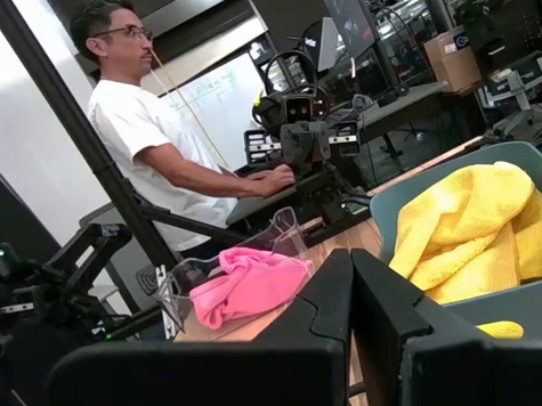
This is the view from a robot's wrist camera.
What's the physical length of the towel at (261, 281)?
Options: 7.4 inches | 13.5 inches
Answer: 7.4 inches
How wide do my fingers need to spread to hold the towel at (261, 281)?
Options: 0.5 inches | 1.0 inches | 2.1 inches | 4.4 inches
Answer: 4.4 inches
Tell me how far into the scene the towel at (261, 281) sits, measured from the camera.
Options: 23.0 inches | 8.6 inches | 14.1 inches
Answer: 23.0 inches
